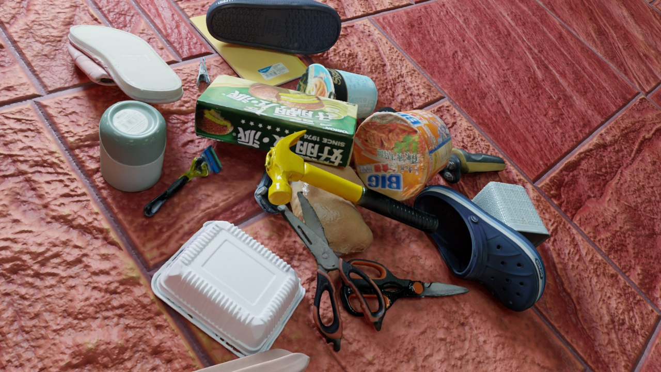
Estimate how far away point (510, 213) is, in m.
0.792
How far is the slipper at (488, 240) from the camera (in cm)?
75.8
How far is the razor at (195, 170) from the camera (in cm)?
68.3
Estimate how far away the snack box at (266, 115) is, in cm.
74.4
